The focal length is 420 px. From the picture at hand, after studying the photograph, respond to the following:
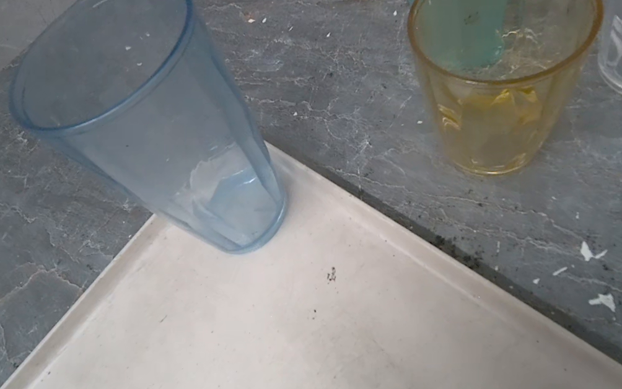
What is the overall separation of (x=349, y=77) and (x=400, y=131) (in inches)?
2.62

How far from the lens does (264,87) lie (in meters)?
0.34

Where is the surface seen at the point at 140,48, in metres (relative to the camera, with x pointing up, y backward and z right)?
(0.069, -0.211, -0.085)

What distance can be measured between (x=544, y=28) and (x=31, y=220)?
1.297 ft

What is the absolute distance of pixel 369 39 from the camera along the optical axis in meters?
0.33

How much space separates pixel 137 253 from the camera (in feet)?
0.98

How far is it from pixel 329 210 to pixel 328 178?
0.087ft

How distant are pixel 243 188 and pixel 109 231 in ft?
0.50

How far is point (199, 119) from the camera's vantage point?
0.18 m

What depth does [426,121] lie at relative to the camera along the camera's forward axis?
0.28m

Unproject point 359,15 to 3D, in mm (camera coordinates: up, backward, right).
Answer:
(144, -349, 41)

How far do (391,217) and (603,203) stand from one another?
0.383 ft

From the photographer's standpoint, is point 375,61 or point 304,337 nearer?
point 304,337

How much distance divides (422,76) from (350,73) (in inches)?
5.13

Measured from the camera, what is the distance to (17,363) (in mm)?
296

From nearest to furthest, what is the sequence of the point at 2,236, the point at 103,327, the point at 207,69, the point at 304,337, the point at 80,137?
the point at 80,137
the point at 207,69
the point at 304,337
the point at 103,327
the point at 2,236

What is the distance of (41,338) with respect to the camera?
0.30m

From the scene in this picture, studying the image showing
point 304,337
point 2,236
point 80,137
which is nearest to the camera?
point 80,137

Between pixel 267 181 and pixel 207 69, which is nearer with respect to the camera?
pixel 207 69

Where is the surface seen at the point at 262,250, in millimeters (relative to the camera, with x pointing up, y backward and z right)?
(-33, -270, -30)

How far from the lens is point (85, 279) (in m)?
0.31

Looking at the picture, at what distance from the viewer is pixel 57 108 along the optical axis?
0.626ft
